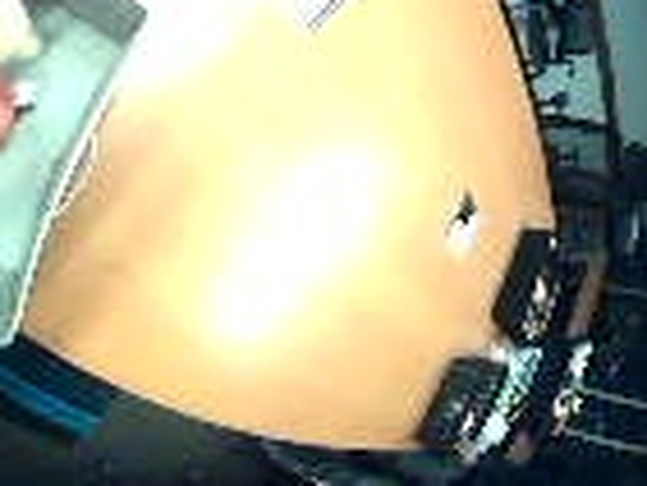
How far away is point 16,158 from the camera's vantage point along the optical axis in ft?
0.989

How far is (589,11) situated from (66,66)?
3.173 metres

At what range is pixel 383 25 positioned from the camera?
603 mm

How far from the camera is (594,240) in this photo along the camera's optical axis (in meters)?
2.735

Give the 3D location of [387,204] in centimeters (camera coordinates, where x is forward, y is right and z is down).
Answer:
(74.4, 14.0, -8.0)

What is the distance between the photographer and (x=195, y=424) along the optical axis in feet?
5.155

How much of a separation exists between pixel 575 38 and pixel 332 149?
110.94 inches

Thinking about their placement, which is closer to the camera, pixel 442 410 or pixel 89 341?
pixel 89 341

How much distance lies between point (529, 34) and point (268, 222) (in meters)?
2.612

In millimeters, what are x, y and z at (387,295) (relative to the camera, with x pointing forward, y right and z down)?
(829, 149, 127)

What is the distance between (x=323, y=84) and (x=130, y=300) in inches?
18.24

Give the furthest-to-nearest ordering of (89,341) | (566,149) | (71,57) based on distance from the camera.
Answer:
(566,149) → (89,341) → (71,57)

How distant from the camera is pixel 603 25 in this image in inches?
72.01

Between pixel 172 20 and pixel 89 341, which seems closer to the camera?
pixel 172 20

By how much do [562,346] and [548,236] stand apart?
0.639m

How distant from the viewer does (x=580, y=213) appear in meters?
2.835

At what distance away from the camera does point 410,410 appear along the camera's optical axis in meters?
1.099

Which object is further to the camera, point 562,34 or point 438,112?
point 562,34

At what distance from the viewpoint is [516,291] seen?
1.275 meters

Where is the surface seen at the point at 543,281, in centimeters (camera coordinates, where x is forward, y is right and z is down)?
(146.2, 98.9, 23.8)

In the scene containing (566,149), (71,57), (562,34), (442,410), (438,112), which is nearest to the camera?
(71,57)

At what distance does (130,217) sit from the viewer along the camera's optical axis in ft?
1.375

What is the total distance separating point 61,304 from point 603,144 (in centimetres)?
391.8
